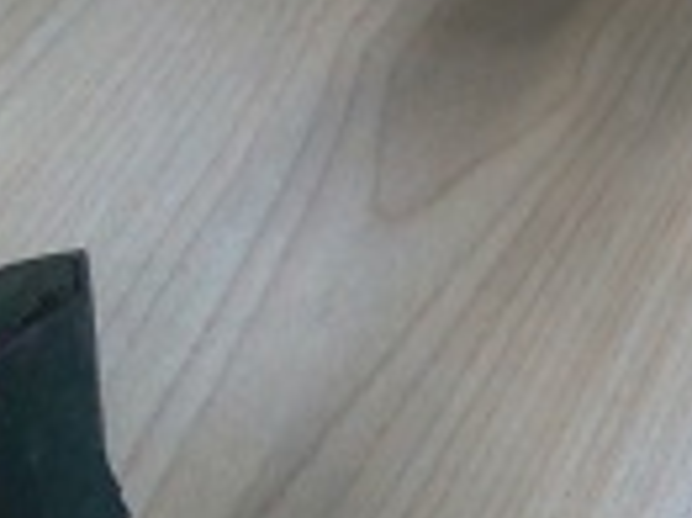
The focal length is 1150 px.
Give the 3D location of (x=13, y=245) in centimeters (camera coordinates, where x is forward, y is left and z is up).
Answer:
(13.9, 3.9, 0.1)

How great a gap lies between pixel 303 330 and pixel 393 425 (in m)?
0.016

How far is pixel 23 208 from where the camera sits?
141 mm

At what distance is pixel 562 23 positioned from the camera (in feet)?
0.518

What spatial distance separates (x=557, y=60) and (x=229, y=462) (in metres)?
0.071

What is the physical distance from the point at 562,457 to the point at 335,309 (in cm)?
3.1

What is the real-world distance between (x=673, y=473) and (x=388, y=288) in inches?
1.53

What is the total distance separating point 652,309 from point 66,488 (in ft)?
0.237

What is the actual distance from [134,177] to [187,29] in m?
0.025

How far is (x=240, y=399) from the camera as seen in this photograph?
0.419 feet

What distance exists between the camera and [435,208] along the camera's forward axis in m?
0.141

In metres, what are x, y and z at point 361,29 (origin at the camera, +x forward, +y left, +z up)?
(0.157, -0.003, 0.031)

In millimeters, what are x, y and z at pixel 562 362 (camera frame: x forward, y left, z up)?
(130, -25, -12)

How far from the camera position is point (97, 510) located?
0.109 metres

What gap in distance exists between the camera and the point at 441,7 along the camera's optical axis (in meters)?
0.160

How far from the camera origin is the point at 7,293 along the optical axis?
0.295 feet

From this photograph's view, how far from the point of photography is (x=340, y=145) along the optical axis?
0.147 meters

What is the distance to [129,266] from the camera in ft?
0.449
